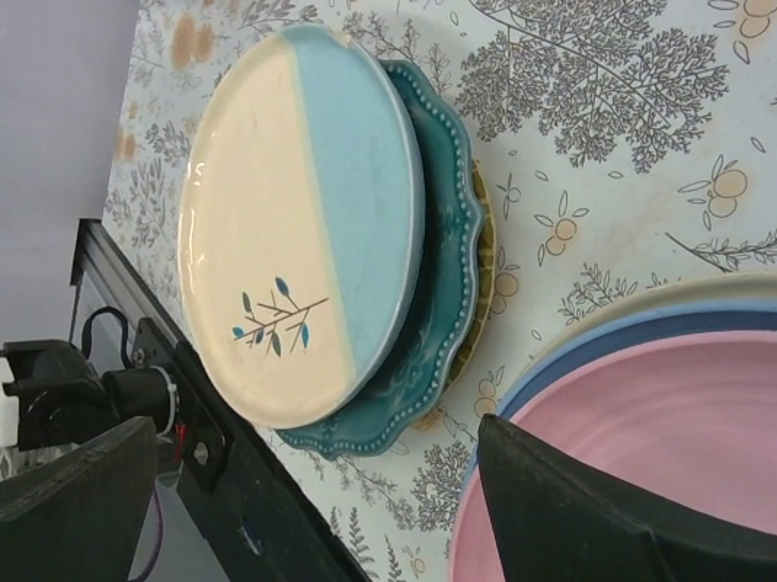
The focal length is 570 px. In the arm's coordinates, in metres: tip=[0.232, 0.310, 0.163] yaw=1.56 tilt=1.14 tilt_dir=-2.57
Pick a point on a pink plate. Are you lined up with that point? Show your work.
Pink plate: pixel (678, 415)
Where the gripper would land if it went straight down: (520, 405)
Offset right in the image ≈ 0.047 m
Offset up in the image ≈ -0.001 m
Image right, in the arm's axes = (cos(yaw), sin(yaw)) = (cos(1.56), sin(1.56)) = (0.011, 1.000)
Image up, in the arm's axes = (-sin(yaw), cos(yaw)) = (-1.000, 0.011)
Move = offset right × image right + offset up × image up = 0.047 × (0.011, 1.000) + (-0.001) × (-1.000, 0.011) = (0.002, 0.047) m
Goal = tip + move = (0.232, 0.310) + (0.002, 0.047) = (0.234, 0.357) m
Distance to move = √(0.002² + 0.047²) = 0.047 m
Lined up (within 0.02 m)? 0.047 ≥ 0.02, so no
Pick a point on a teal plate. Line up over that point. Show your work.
Teal plate: pixel (406, 384)
Where the gripper would land if it went straight down: (520, 405)
Offset right in the image ≈ -0.059 m
Offset up in the image ≈ 0.004 m
Image right, in the arm's axes = (cos(yaw), sin(yaw)) = (cos(1.56), sin(1.56)) = (0.011, 1.000)
Image up, in the arm's axes = (-sin(yaw), cos(yaw)) = (-1.000, 0.011)
Move = offset right × image right + offset up × image up = -0.059 × (0.011, 1.000) + 0.004 × (-1.000, 0.011) = (-0.005, -0.059) m
Goal = tip + move = (0.232, 0.310) + (-0.005, -0.059) = (0.227, 0.251) m
Distance to move = √((-0.005)² + (-0.059)²) = 0.059 m
Lined up already (within 0.02 m)? 0.059 ≥ 0.02, so no
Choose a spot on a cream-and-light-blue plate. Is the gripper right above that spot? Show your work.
Cream-and-light-blue plate: pixel (303, 211)
Where the gripper would land if it went straight down: (520, 405)
Offset right in the image ≈ -0.116 m
Offset up in the image ≈ 0.090 m
Image right, in the arm's axes = (cos(yaw), sin(yaw)) = (cos(1.56), sin(1.56)) = (0.011, 1.000)
Image up, in the arm's axes = (-sin(yaw), cos(yaw)) = (-1.000, 0.011)
Move = offset right × image right + offset up × image up = -0.116 × (0.011, 1.000) + 0.090 × (-1.000, 0.011) = (-0.091, -0.115) m
Goal = tip + move = (0.232, 0.310) + (-0.091, -0.115) = (0.141, 0.195) m
Distance to move = √((-0.091)² + (-0.115)²) = 0.147 m
Lined up (within 0.02 m)? 0.147 ≥ 0.02, so no
